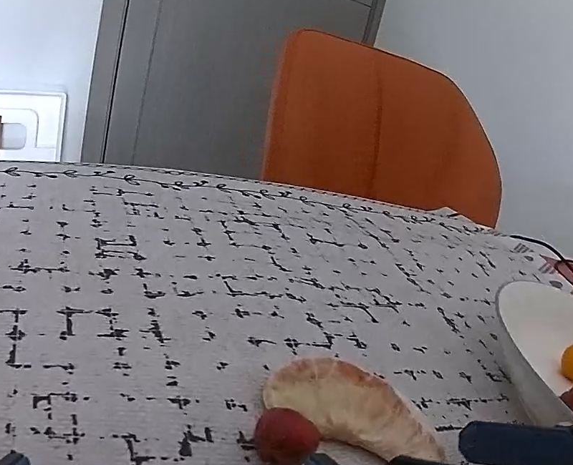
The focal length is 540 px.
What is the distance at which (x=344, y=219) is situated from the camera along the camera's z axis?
1.541 ft

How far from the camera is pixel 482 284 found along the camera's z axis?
43.0cm

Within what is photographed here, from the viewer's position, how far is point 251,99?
170.7 centimetres

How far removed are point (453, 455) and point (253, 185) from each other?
306 mm

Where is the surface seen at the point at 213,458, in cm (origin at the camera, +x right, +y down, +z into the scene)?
(-2.5, 8.4, 18.4)

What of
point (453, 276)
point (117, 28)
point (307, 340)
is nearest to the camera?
point (307, 340)

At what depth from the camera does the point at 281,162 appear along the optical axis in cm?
66.8

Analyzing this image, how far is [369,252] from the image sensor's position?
16.03 inches

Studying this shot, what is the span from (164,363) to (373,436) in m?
0.096

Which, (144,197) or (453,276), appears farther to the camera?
(453,276)

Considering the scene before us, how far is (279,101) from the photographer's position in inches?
26.70

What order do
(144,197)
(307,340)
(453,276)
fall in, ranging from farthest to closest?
(453,276)
(144,197)
(307,340)

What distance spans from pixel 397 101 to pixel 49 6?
3.532ft

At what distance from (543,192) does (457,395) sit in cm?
100.8

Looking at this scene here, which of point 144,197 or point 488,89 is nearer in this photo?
point 144,197

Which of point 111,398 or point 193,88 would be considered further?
point 193,88

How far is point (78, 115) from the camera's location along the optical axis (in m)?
1.528

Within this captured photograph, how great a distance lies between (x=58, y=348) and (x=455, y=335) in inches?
9.61

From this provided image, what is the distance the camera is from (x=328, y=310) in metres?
0.308

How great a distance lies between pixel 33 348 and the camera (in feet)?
0.668

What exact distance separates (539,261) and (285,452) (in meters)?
0.454

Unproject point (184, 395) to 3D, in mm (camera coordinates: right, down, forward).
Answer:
(-41, 66, 206)

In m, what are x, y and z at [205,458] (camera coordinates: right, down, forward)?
(-0.028, 0.083, 0.182)
